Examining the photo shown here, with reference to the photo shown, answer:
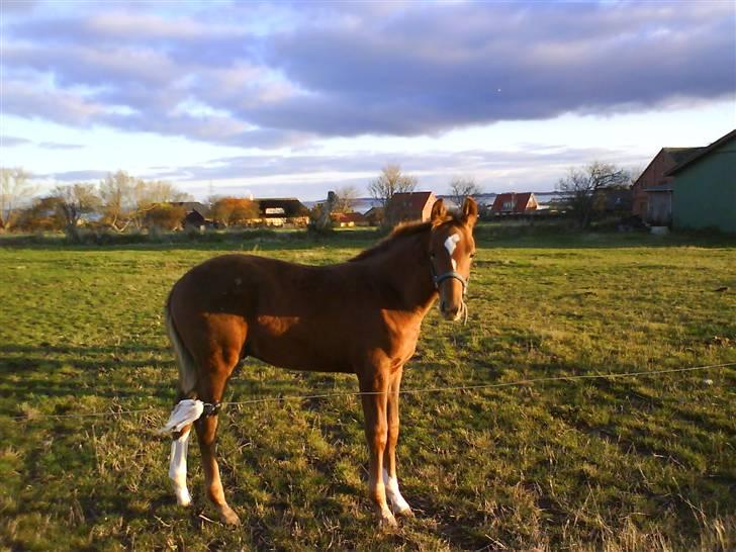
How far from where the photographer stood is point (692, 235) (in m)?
31.2

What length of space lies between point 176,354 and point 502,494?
295 cm

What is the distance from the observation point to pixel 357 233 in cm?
3503

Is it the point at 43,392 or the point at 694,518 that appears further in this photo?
the point at 43,392

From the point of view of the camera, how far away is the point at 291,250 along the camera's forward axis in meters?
26.4

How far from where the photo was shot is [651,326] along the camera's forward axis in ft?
29.8

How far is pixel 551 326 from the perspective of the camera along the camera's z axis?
9328 millimetres

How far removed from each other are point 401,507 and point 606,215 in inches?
1628

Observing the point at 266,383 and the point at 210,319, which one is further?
the point at 266,383

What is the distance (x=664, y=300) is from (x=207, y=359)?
10940mm

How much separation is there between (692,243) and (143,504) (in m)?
31.0

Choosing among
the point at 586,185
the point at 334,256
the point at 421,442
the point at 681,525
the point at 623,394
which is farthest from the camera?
the point at 586,185

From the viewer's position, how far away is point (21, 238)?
113ft

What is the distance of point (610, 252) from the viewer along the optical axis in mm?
23938

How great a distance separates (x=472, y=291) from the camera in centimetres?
1353

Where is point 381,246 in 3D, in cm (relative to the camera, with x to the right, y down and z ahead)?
(12, -26, 446)

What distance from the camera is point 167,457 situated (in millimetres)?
4879

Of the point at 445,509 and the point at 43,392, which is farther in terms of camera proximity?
the point at 43,392

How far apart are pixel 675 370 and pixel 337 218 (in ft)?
127

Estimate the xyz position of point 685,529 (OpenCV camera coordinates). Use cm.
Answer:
(236, 188, 379)

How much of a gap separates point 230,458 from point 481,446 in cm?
242

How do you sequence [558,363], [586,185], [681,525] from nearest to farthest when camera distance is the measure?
[681,525] → [558,363] → [586,185]

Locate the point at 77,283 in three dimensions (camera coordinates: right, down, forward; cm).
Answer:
(-897, 23, 1578)
